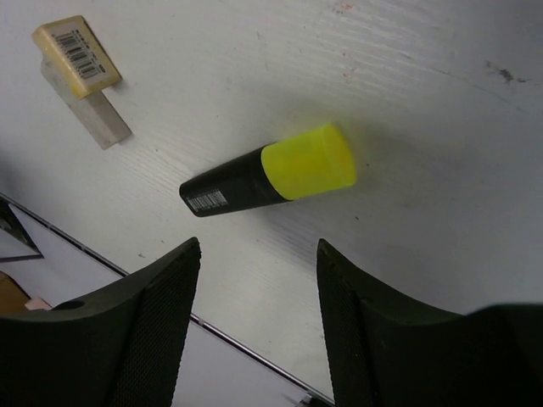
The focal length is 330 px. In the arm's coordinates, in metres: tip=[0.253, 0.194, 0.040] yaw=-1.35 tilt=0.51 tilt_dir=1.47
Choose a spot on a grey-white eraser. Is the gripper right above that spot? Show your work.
Grey-white eraser: pixel (89, 110)
Spot straight below the gripper: (288, 205)
Offset right in the image ~ -0.117 m
Offset up in the image ~ 0.030 m
Image right, in the arm's axes = (cos(yaw), sin(yaw)) = (cos(-1.35), sin(-1.35)) = (0.219, -0.976)
Image up, in the arm's axes = (-sin(yaw), cos(yaw)) = (0.976, 0.219)
Move = offset right * image right + offset up * image up = -0.117 * (0.219, -0.976) + 0.030 * (0.976, 0.219) = (0.004, 0.121) m
Target = tip + move = (0.253, 0.194) + (0.004, 0.121) = (0.257, 0.315) m
Length of the move = sqrt(0.004**2 + 0.121**2) = 0.121 m
Lined up (within 0.02 m)? 0.121 >= 0.02, so no
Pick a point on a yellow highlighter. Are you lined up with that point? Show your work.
Yellow highlighter: pixel (267, 174)
Spot straight below the gripper: (288, 205)
Offset right in the image ~ -0.003 m
Offset up in the image ~ 0.029 m
Image right, in the arm's axes = (cos(yaw), sin(yaw)) = (cos(-1.35), sin(-1.35)) = (0.219, -0.976)
Image up, in the arm's axes = (-sin(yaw), cos(yaw)) = (0.976, 0.219)
Move = offset right * image right + offset up * image up = -0.003 * (0.219, -0.976) + 0.029 * (0.976, 0.219) = (0.028, 0.009) m
Target = tip + move = (0.253, 0.194) + (0.028, 0.009) = (0.281, 0.203) m
Length of the move = sqrt(0.028**2 + 0.009**2) = 0.029 m
Lined up (within 0.02 m)? 0.029 >= 0.02, so no
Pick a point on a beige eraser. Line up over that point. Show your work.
Beige eraser: pixel (76, 55)
Spot straight below the gripper: (288, 205)
Offset right in the image ~ -0.104 m
Offset up in the image ~ 0.062 m
Image right, in the arm's axes = (cos(yaw), sin(yaw)) = (cos(-1.35), sin(-1.35)) = (0.219, -0.976)
Image up, in the arm's axes = (-sin(yaw), cos(yaw)) = (0.976, 0.219)
Move = offset right * image right + offset up * image up = -0.104 * (0.219, -0.976) + 0.062 * (0.976, 0.219) = (0.038, 0.115) m
Target = tip + move = (0.253, 0.194) + (0.038, 0.115) = (0.291, 0.309) m
Length of the move = sqrt(0.038**2 + 0.115**2) = 0.121 m
Lined up before the move (within 0.02 m)? 0.121 >= 0.02, so no
